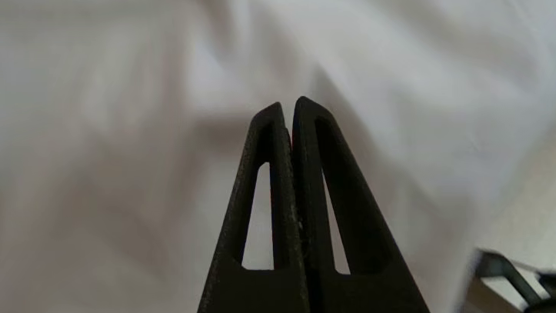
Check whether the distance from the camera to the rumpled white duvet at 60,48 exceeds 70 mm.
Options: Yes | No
Yes
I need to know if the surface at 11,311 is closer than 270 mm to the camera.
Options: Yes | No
Yes
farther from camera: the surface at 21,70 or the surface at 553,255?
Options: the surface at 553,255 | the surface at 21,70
the surface at 553,255
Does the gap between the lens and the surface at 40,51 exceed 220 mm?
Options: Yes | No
No
